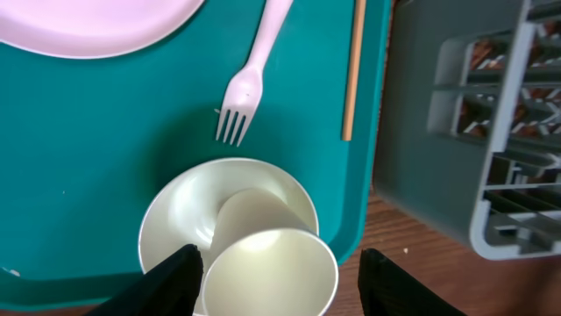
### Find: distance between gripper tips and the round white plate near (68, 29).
18.9 centimeters

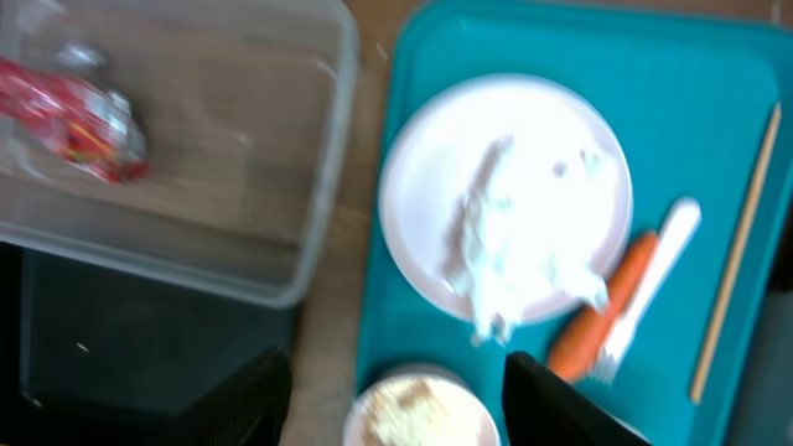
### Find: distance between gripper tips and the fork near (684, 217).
30.7 centimeters

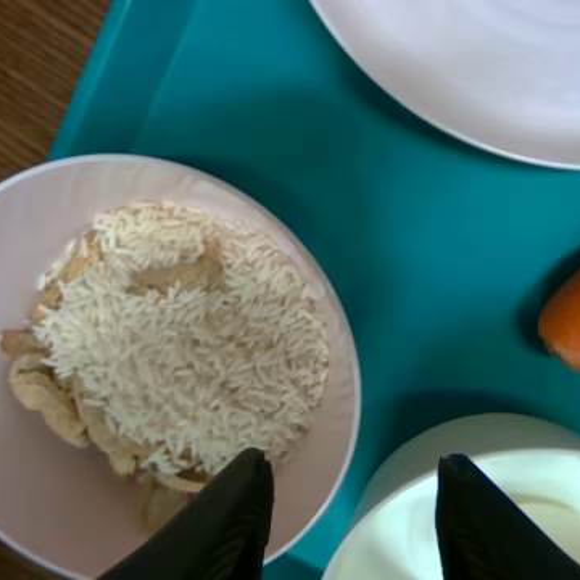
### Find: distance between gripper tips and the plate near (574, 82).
13.2 centimeters

